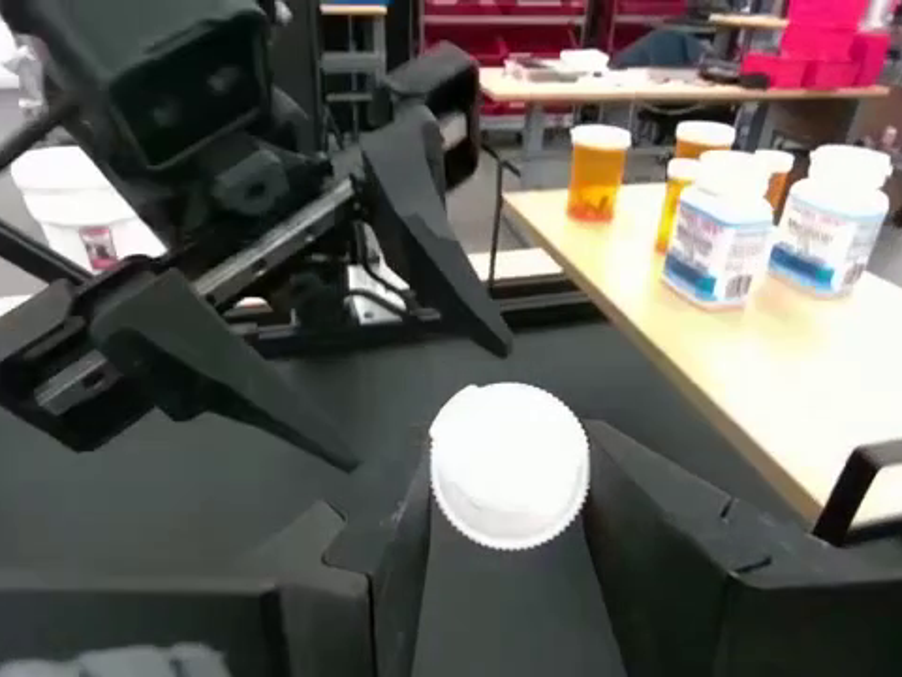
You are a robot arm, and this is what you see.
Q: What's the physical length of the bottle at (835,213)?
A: It measures roughly 91 mm.
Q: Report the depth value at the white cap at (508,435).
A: It's about 98 mm away.
